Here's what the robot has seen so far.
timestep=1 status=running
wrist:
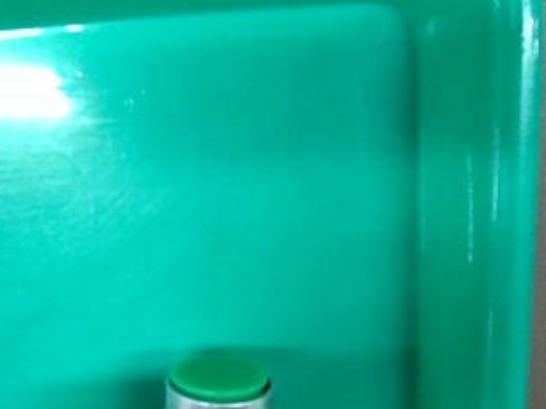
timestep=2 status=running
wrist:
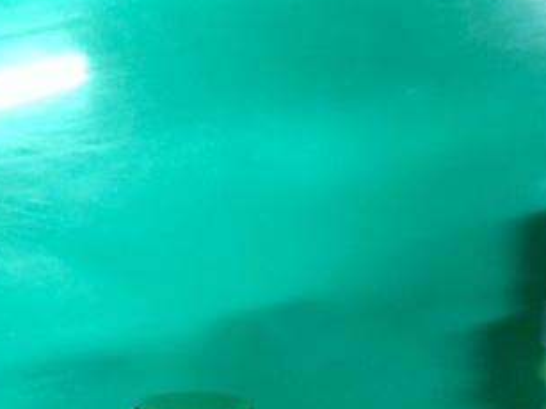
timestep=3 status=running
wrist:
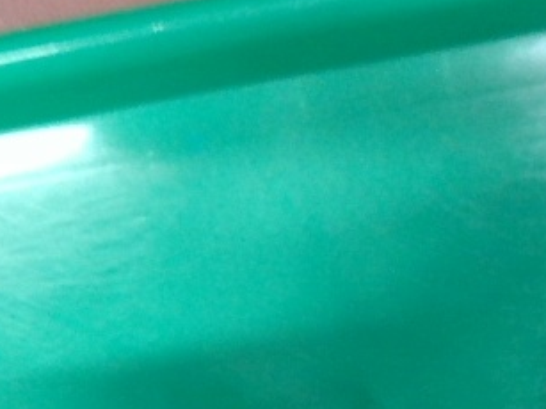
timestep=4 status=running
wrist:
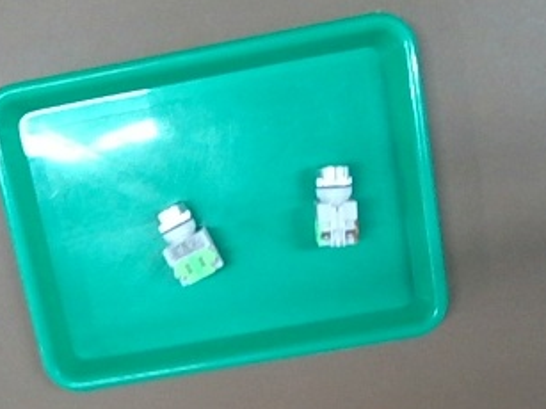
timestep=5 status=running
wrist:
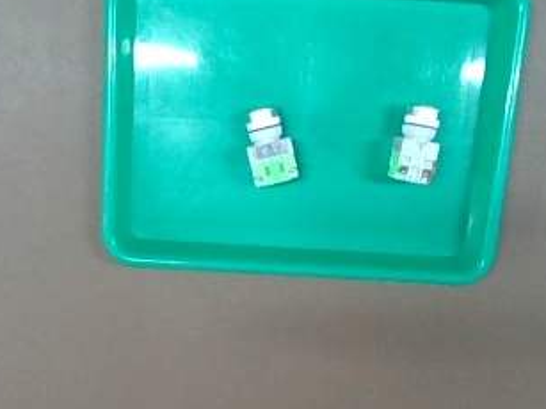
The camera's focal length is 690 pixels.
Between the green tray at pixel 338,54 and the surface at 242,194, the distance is 0.142 m.
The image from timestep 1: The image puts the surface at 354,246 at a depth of 0.182 m.
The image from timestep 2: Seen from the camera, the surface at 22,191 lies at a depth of 0.183 m.
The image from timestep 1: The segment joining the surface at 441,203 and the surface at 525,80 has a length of 0.036 m.
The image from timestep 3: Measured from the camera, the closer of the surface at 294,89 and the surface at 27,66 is the surface at 27,66.
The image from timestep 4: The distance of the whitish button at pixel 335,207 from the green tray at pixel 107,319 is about 0.215 m.
